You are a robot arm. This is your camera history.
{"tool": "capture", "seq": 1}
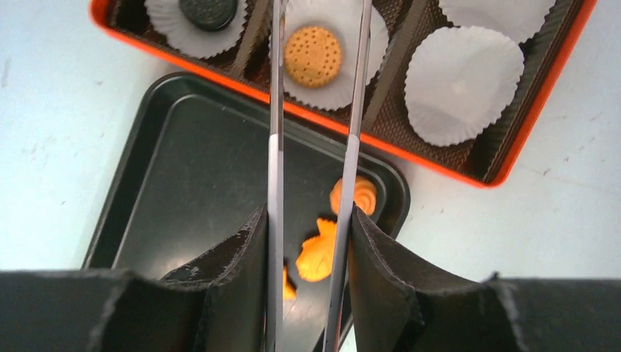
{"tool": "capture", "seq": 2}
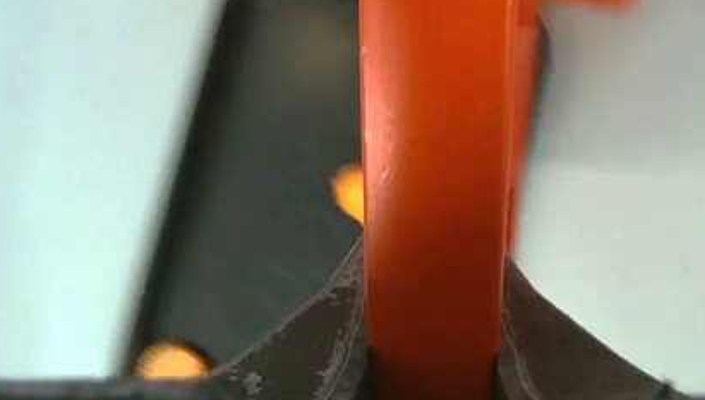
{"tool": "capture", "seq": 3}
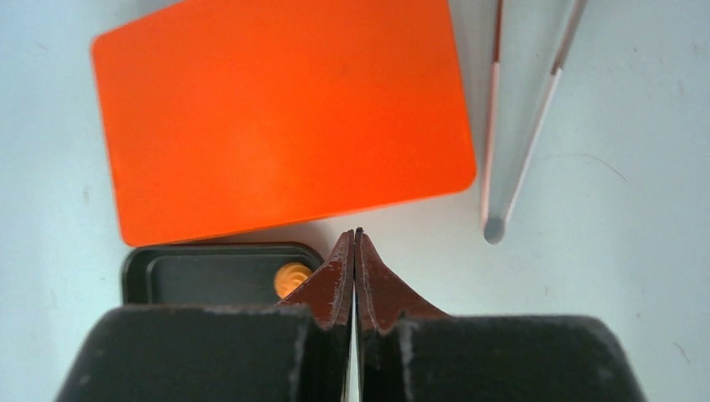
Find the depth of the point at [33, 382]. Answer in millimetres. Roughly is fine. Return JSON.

{"estimate_mm": 455}

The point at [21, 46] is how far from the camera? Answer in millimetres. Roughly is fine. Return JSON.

{"estimate_mm": 441}

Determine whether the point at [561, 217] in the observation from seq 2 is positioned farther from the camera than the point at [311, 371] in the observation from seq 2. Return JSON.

{"estimate": true}

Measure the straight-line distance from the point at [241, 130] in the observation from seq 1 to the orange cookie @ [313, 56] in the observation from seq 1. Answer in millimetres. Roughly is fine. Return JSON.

{"estimate_mm": 90}

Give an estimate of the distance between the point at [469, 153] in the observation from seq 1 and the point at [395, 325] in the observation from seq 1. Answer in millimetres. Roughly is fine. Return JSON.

{"estimate_mm": 247}

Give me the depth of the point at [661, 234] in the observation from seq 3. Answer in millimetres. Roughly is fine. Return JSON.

{"estimate_mm": 280}

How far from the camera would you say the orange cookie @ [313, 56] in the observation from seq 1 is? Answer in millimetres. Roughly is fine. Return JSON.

{"estimate_mm": 256}

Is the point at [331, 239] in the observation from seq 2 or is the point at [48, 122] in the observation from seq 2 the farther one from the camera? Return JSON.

{"estimate": "point at [48, 122] in the observation from seq 2"}

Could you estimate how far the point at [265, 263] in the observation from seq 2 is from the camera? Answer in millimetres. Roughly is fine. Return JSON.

{"estimate_mm": 524}

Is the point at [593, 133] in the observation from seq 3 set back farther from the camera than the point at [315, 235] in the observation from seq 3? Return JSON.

{"estimate": false}

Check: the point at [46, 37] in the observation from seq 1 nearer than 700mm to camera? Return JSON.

{"estimate": true}

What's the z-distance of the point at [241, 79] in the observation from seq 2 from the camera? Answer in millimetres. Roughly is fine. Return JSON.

{"estimate_mm": 539}

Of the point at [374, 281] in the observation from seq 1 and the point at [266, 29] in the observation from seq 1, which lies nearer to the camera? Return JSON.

{"estimate": "point at [374, 281] in the observation from seq 1"}

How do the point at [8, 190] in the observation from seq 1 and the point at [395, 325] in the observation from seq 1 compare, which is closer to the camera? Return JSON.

{"estimate": "point at [395, 325] in the observation from seq 1"}

